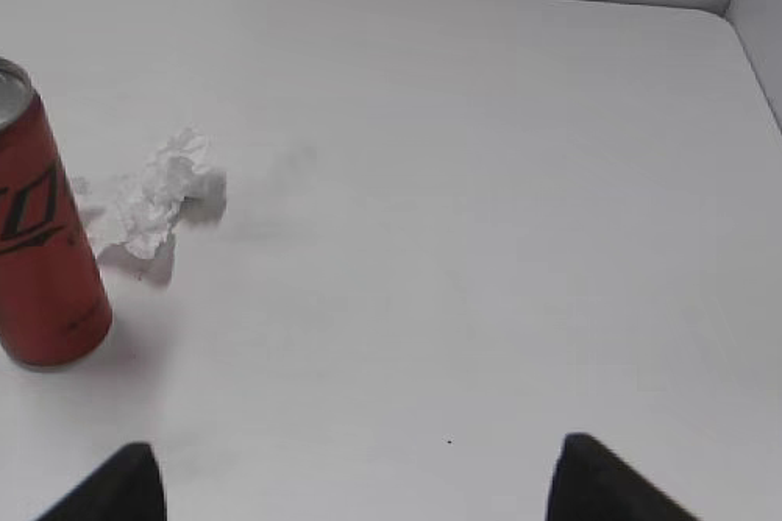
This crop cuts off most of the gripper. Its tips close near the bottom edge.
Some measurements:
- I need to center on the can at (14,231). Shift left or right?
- left
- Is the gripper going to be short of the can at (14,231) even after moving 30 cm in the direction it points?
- no
